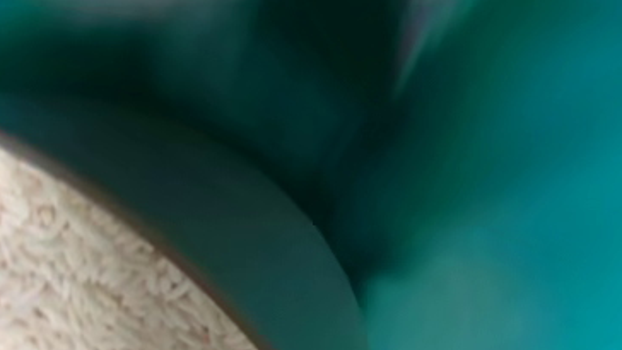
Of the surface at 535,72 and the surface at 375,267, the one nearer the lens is the surface at 535,72.
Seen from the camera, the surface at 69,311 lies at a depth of 9.9 cm.
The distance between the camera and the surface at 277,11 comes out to 9.4 cm.
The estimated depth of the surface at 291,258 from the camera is 8.5 cm.
